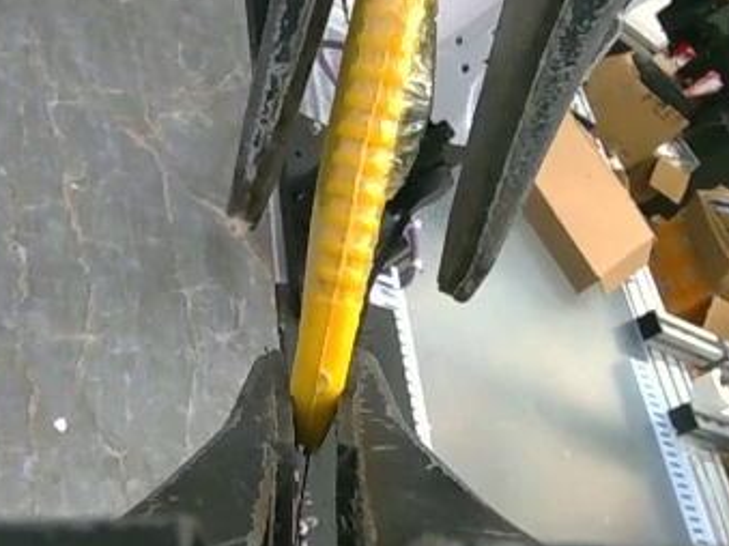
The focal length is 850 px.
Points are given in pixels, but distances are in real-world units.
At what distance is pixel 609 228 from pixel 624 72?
6.428 ft

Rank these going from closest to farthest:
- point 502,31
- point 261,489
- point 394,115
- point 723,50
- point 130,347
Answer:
point 261,489 < point 394,115 < point 502,31 < point 130,347 < point 723,50

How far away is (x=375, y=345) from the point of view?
0.630 m

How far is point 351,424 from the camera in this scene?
108 mm

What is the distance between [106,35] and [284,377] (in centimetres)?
54.1

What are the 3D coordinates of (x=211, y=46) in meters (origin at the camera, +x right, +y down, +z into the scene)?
(-0.126, -0.187, 0.685)

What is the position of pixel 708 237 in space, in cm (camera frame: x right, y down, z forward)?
(99.1, -10.3, 246.9)

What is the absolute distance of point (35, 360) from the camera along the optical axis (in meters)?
0.440

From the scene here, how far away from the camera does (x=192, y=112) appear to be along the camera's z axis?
62.6 centimetres

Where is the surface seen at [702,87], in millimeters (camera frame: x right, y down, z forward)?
(1442, -798, 3644)

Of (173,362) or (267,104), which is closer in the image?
(267,104)

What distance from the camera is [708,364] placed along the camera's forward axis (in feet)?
3.317

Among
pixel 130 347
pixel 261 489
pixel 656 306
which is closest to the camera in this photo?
pixel 261 489

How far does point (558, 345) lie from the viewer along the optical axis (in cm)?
81.9

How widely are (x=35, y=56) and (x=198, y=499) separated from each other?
533mm

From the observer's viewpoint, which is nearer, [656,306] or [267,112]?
[267,112]

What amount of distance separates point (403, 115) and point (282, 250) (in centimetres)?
49.5

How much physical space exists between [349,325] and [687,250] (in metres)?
2.599

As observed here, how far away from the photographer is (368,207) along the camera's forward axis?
11.5cm

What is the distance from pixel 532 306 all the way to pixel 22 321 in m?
0.512

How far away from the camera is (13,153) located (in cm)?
49.6

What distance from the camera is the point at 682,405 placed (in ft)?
2.938
